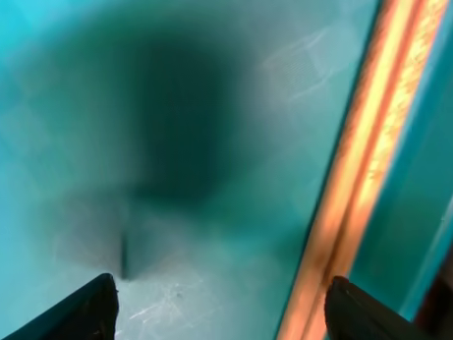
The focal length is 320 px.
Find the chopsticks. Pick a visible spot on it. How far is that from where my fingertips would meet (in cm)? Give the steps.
Where the fingertips would meet: pixel (219, 292), depth ≈ 9.5 cm
Chopsticks: pixel (356, 187), depth ≈ 9.5 cm
Forward = object depth − fingertip depth = 9.5 − 9.5 = 0.0 cm
Right of the fingertips ≈ 4.1 cm
Down from the fingertips ≈ -3.1 cm
Total distance = √(forward² + right² + down²) = √(0.0² + 4.1² + (-3.1)²) = 5.1 cm
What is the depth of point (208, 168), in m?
0.096
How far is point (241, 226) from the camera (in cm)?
10.1
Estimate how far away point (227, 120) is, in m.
0.092
